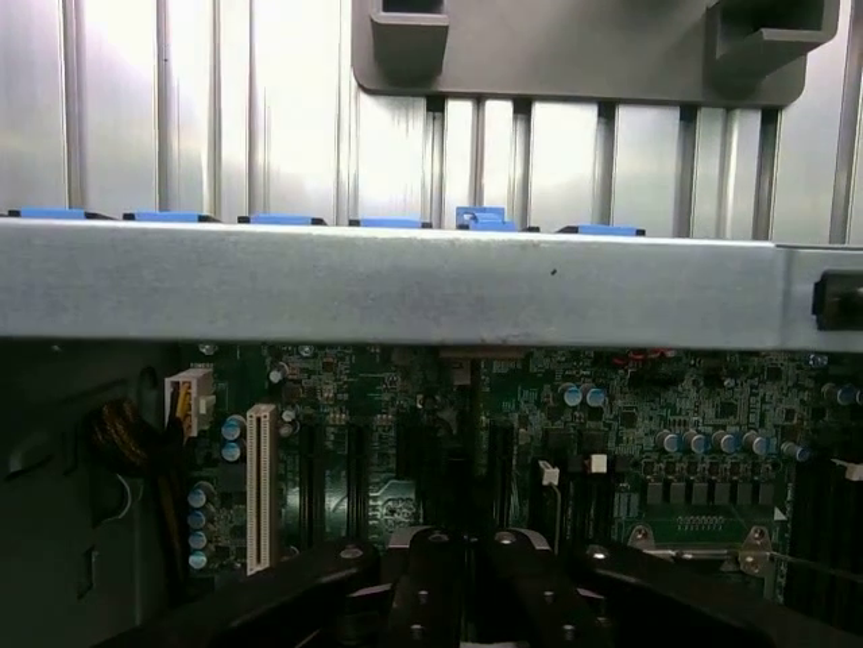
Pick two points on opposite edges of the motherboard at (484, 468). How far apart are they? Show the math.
Physical span ≈ 27.6 cm
Endpoints: (189, 461), (793, 476)
Span in pixels = √((793 − 189)² + (476 − 461)²) = 604 px
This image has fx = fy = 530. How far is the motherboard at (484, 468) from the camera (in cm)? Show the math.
Depth = focal length × physical span ÷ span in pixels = 530 × 27.6 ÷ 604 = 24.2 cm
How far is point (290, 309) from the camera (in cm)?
7.8
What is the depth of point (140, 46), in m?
0.233
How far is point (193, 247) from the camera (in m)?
0.076
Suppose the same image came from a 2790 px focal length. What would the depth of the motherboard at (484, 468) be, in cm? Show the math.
Depth = focal length × physical span ÷ span in pixels = 2790 × 27.6 ÷ 604 = 127.5 cm
